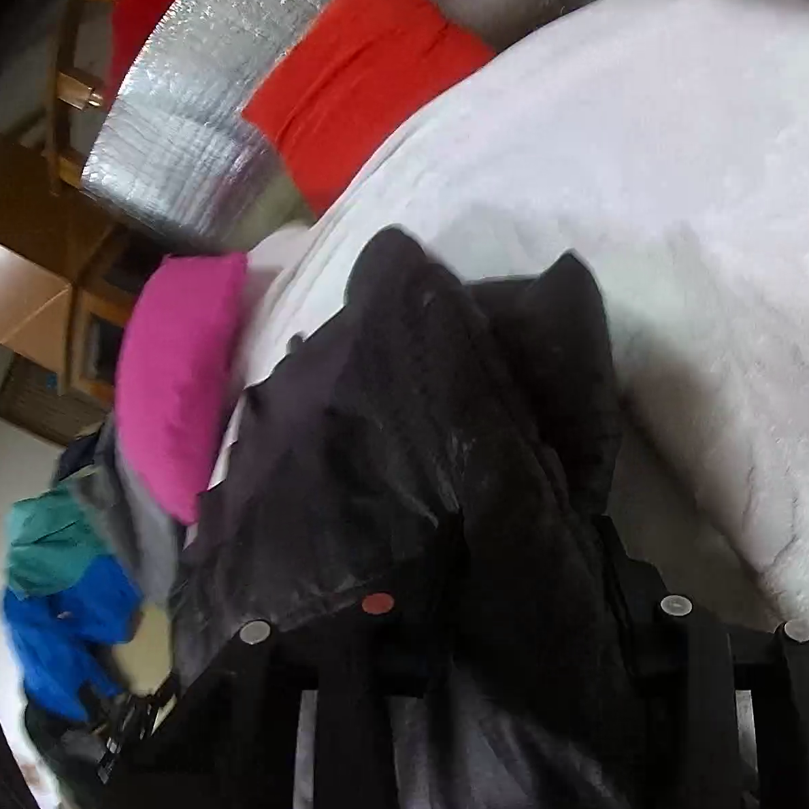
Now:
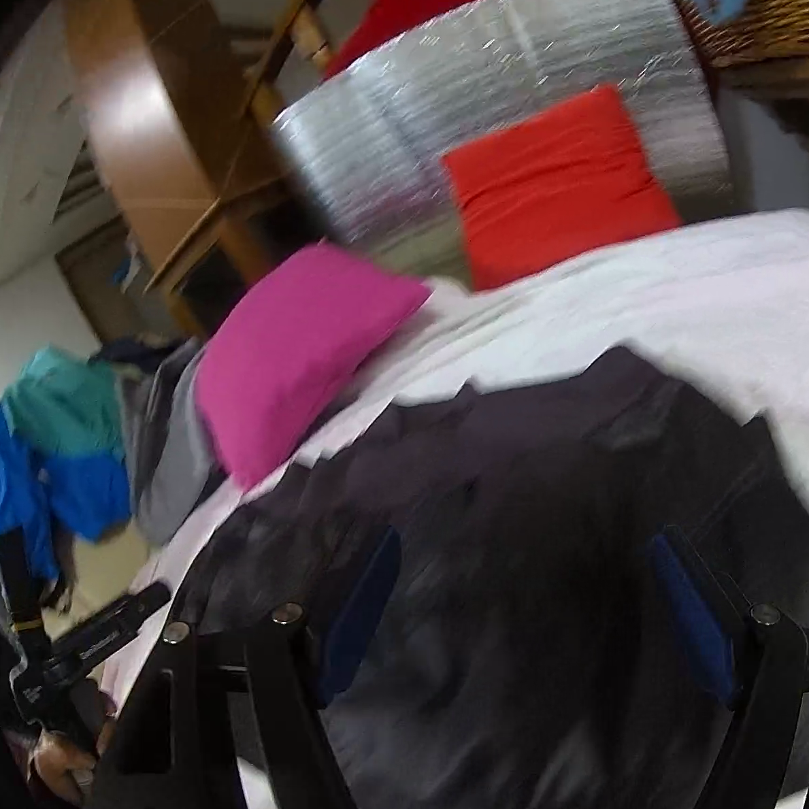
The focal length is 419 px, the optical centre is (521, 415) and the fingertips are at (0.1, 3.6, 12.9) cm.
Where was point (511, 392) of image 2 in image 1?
[321, 329]
